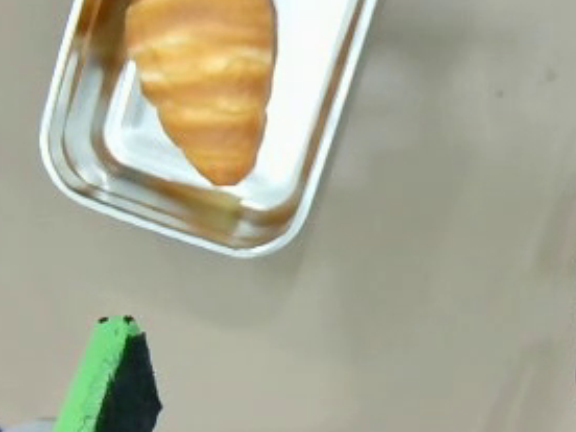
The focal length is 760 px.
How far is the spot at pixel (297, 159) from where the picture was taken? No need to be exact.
37 cm
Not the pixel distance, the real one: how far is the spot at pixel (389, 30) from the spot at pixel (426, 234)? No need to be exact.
10 cm
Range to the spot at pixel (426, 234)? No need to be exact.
37 cm
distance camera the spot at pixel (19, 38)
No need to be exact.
38 cm
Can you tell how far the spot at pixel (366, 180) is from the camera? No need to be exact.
37 cm
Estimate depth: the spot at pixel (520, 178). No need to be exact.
36 cm
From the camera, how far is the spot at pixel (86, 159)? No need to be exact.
37 cm
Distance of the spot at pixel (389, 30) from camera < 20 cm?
No
